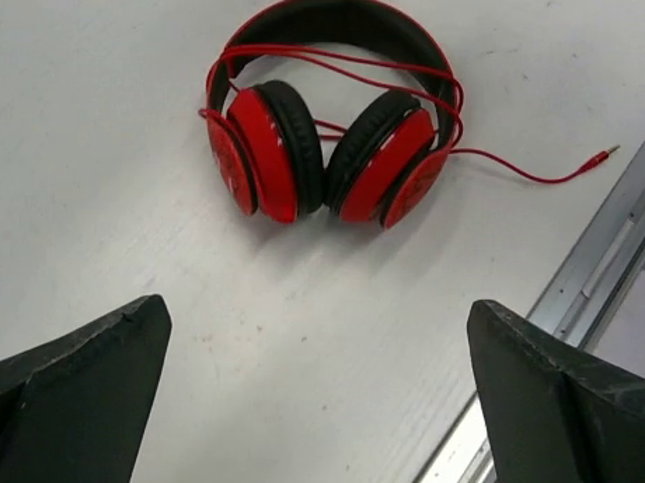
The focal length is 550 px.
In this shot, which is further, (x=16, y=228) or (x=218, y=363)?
(x=16, y=228)

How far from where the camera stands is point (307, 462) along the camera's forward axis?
33.2 cm

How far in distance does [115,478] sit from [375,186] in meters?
0.230

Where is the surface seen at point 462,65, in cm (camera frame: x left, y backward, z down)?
(-11.3, -44.1, -14.2)

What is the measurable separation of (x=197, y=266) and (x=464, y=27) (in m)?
0.293

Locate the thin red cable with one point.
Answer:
(318, 55)

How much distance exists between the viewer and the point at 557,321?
1.231ft

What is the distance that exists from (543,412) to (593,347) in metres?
0.311

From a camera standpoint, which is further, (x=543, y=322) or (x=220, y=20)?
(x=220, y=20)

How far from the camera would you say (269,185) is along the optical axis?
31.8 centimetres

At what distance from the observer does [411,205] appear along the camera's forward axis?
0.354 metres

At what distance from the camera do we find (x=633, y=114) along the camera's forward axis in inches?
17.14

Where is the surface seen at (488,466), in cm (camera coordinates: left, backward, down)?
(-10.4, -33.9, 14.1)

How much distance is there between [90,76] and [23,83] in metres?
0.048

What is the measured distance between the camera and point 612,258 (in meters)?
0.397

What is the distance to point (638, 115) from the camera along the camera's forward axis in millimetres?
435

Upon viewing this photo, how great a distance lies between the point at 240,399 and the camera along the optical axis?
0.343 m

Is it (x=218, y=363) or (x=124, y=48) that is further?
(x=124, y=48)
